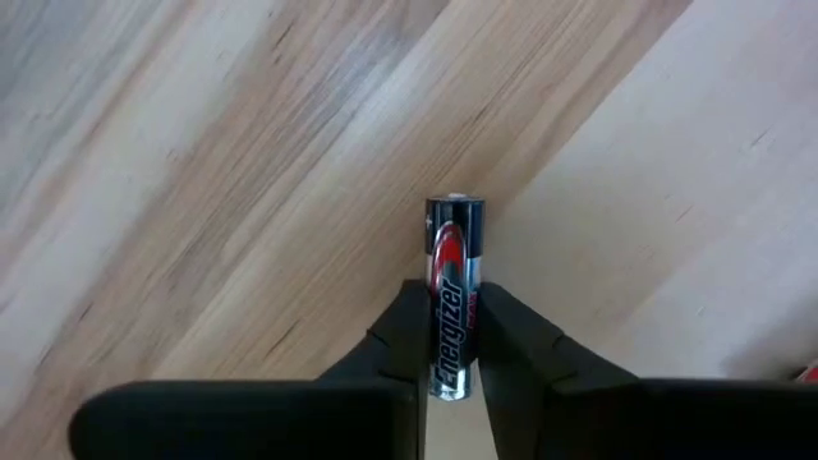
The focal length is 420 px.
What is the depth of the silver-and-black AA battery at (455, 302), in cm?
9.4
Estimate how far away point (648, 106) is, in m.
0.08
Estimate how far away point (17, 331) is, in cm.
11.3
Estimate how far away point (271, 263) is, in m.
0.10
